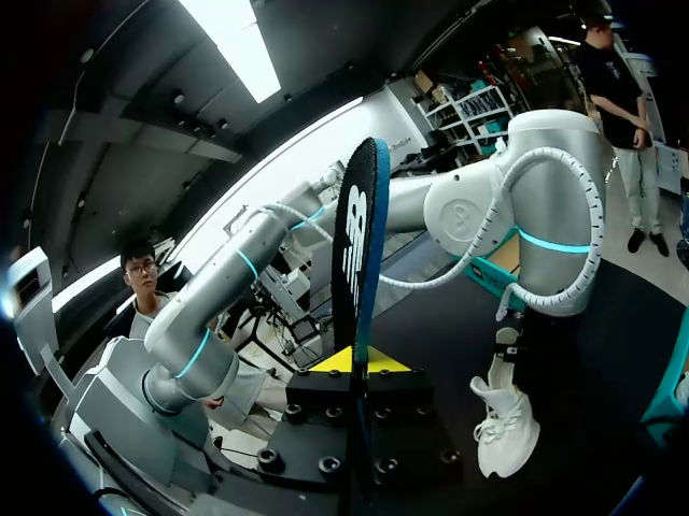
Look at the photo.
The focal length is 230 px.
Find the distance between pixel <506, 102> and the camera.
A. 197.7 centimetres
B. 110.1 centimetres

A.

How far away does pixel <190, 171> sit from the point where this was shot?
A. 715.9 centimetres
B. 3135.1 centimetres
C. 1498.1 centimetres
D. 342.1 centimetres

D.

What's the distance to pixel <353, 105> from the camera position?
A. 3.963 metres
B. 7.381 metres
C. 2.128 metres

A.

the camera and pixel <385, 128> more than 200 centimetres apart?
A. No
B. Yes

B.

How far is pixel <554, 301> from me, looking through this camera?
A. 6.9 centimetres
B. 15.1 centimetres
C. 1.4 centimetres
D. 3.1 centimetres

B.

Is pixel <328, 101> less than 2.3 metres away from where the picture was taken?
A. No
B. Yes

A.

